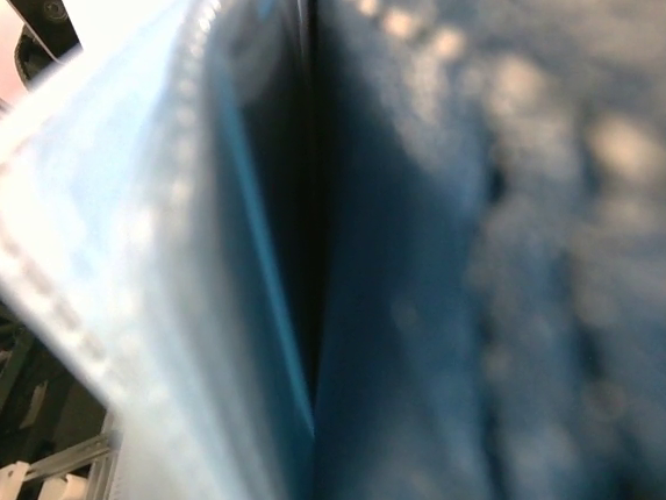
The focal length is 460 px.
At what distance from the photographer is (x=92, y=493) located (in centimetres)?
77.4

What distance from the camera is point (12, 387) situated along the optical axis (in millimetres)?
2978

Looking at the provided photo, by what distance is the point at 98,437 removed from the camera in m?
0.825

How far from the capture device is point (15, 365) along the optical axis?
3069 mm

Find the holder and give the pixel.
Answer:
(421, 264)

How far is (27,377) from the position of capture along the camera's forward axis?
3094 mm

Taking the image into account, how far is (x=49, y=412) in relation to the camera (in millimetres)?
2870
